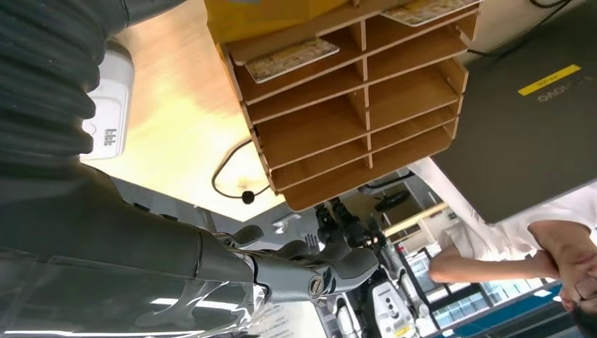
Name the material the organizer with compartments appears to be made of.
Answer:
Wood or wood-like board
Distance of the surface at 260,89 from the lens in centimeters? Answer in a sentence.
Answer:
I'd estimate 23.4cm.
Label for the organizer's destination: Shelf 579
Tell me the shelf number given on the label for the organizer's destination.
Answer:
The label gives shelf number 579.
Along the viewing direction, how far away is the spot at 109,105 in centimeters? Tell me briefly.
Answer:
Depth: 24.9cm.
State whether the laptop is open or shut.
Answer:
The laptop is open.
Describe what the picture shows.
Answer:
A tilted view past a dark robotic hand shows a table with a compartmented organizer, a small white device and a dark laptop, with a person in glasses and a white top in a bright room behind.
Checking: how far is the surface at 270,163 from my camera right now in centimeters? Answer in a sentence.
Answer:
It's 28.0cm away.
